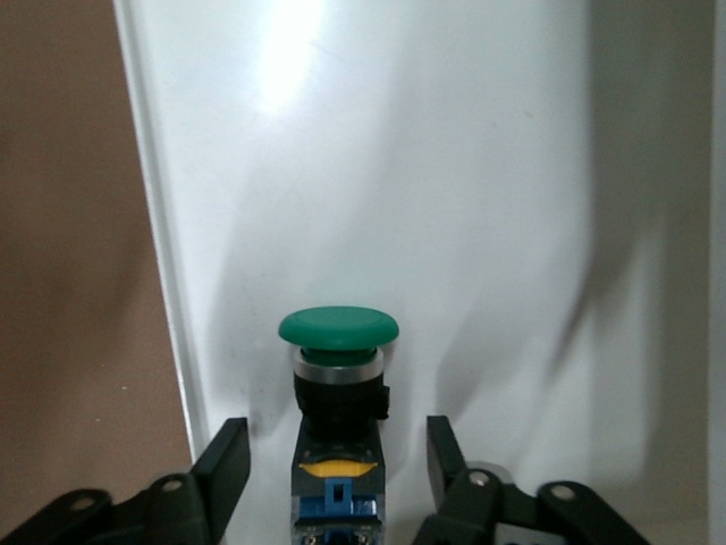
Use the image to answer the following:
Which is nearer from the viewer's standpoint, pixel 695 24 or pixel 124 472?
pixel 695 24

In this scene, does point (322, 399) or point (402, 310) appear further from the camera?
point (402, 310)

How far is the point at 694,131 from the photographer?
187 millimetres

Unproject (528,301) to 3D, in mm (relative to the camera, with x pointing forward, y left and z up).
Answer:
(197, -73, -12)

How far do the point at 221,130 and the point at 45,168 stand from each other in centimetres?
9.8

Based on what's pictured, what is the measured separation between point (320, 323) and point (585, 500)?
0.103 meters

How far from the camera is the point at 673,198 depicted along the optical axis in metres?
0.191

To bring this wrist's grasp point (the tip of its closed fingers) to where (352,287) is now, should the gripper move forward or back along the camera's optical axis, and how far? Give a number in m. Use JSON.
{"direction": "forward", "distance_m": 0.031}

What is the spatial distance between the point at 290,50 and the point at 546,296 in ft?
0.501

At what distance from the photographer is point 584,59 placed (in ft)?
0.595

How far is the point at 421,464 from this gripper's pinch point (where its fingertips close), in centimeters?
6.5

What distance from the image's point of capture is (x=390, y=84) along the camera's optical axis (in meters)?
0.183

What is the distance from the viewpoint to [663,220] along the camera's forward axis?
0.633 ft

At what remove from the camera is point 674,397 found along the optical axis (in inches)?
8.14

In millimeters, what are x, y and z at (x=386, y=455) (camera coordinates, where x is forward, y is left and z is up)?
(206, -10, -86)

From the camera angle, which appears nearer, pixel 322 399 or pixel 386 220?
pixel 322 399

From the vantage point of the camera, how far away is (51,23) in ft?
0.654

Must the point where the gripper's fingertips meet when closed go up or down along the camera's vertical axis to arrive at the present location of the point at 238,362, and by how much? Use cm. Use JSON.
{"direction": "up", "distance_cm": 2.0}

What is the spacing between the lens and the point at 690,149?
0.617 ft

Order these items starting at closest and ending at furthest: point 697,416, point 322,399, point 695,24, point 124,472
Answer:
point 322,399
point 695,24
point 697,416
point 124,472

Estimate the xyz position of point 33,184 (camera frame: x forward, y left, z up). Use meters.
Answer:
(0.212, 0.162, 0.044)

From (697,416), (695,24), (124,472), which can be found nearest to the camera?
(695,24)

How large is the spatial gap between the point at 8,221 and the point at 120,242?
55 mm

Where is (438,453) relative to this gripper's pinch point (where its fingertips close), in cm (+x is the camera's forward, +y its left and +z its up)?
(-3.5, -3.2, 0.7)

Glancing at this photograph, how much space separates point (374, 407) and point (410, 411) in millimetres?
40

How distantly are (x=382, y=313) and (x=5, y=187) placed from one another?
193 mm

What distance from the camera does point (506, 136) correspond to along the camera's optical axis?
0.186 metres
